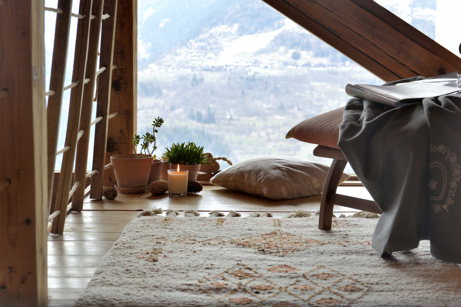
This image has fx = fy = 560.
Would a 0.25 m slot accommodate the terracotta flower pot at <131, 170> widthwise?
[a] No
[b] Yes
[b]
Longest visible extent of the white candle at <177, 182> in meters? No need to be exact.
0.1 m
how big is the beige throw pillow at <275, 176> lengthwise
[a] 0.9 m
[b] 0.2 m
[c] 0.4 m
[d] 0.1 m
[c]
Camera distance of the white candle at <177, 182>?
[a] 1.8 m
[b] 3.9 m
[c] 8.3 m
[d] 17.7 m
[a]
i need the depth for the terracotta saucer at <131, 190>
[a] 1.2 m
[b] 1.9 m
[b]
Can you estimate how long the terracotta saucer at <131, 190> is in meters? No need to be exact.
0.1 m
